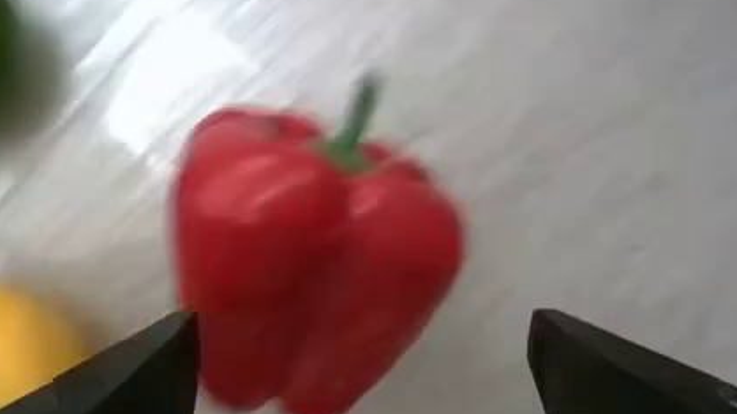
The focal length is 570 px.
> Let me know the depth of the red pepper at 316,261.
about 10.5 cm
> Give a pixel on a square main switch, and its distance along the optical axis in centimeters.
not found
